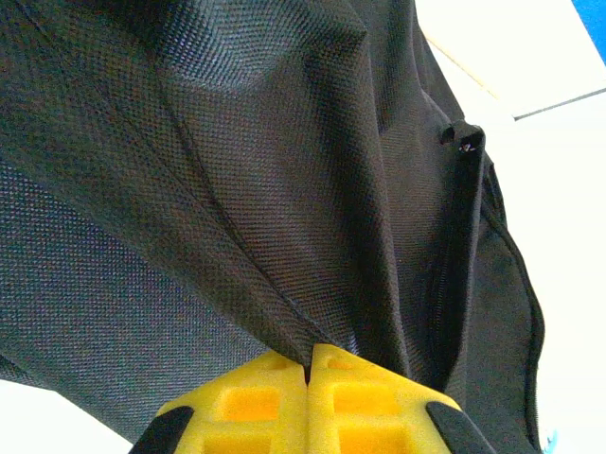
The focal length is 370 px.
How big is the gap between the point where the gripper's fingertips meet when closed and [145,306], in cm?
4.7

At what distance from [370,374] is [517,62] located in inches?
24.27

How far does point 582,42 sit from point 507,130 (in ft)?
0.516

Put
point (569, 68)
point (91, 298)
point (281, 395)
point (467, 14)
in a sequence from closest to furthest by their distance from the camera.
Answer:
point (281, 395)
point (91, 298)
point (467, 14)
point (569, 68)

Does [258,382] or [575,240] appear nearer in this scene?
[258,382]

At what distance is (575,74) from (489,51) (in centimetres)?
17.2

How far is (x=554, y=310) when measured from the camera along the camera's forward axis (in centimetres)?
63.0

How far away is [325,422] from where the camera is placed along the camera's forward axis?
0.194 ft

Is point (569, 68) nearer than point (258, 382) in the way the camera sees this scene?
No

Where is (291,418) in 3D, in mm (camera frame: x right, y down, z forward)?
(-2, 32, 60)

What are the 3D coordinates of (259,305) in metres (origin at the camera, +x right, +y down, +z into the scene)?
(-0.010, 0.018, 0.084)

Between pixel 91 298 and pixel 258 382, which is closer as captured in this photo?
pixel 258 382

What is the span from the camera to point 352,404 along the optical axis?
72 millimetres

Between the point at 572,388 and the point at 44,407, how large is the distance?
72.8cm

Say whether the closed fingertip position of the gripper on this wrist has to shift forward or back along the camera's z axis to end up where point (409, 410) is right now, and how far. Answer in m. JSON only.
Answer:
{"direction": "back", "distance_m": 0.031}

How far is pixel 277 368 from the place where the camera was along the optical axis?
78mm

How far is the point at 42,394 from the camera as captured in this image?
0.511ft

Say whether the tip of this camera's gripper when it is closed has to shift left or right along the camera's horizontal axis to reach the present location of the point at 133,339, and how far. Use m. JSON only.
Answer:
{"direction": "left", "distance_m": 0.048}

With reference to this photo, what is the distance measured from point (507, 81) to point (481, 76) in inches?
2.17

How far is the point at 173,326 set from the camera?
0.104 metres

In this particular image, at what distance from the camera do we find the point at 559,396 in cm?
61.0

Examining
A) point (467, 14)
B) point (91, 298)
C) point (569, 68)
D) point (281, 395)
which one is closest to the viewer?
point (281, 395)

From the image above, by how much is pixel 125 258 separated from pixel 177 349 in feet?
0.099

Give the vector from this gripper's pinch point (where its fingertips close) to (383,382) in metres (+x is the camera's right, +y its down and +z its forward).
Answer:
(0.014, -0.004, -0.022)

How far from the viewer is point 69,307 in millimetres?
92

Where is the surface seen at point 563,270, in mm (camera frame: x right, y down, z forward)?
(443, 77, 629)

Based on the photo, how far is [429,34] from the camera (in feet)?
1.566
